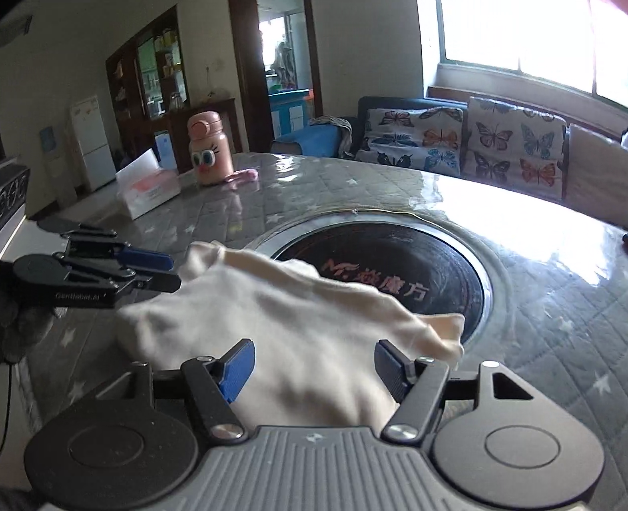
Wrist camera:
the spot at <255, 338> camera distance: 221 millimetres
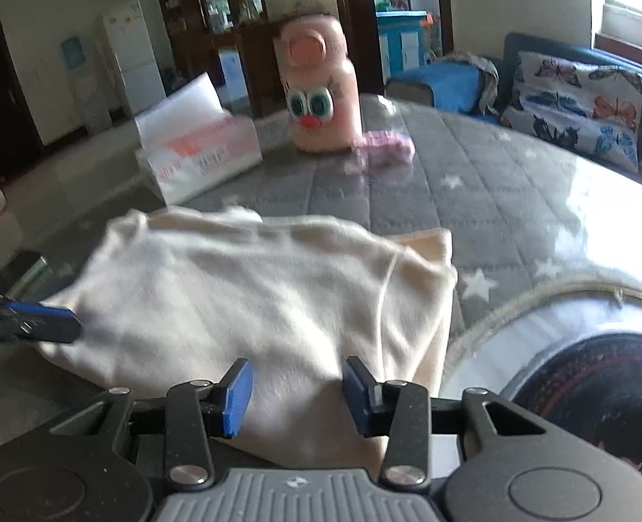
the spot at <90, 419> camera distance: 69 millimetres
